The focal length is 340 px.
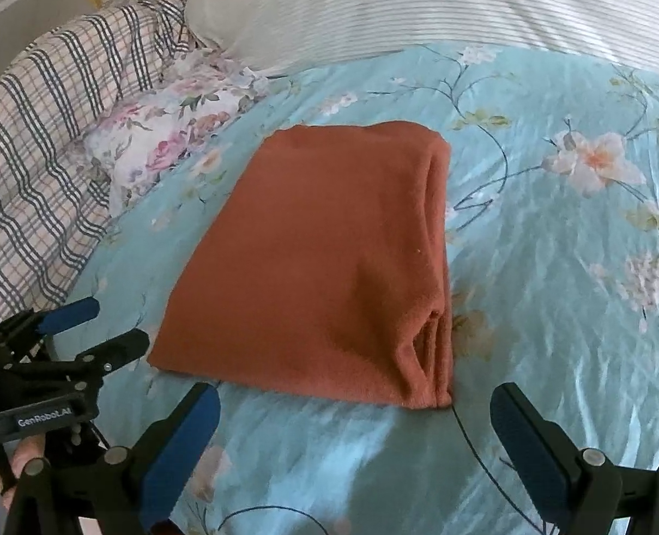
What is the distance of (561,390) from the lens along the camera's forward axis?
0.432 feet

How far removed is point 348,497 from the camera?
0.152 metres

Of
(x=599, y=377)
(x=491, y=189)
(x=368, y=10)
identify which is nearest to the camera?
(x=599, y=377)

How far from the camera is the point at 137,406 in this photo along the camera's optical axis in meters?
0.231

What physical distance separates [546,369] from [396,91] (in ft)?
1.402

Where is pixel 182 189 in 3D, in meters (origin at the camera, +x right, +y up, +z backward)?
(-0.248, 0.134, -0.520)

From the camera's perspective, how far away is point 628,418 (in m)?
0.099

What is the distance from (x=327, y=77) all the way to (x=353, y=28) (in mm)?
109

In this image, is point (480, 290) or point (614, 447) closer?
point (614, 447)

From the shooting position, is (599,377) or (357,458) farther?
(357,458)

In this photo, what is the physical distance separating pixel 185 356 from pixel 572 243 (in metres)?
0.302

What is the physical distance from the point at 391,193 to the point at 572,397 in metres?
0.193

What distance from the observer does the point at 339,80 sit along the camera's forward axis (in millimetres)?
515

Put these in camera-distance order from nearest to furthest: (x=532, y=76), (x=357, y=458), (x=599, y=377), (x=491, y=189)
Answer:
(x=599, y=377) < (x=357, y=458) < (x=491, y=189) < (x=532, y=76)

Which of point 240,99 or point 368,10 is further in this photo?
point 240,99

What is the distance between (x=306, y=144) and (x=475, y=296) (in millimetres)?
256

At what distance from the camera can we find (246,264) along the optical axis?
0.256 meters

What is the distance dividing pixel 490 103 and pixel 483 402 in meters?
0.360

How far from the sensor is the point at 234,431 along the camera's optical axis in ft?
0.657

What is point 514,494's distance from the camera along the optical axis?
10.9cm

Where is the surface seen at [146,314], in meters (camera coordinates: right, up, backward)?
(-0.203, -0.048, -0.330)

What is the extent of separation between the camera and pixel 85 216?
0.552m

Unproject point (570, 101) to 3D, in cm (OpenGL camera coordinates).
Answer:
(28.5, 21.2, -29.2)
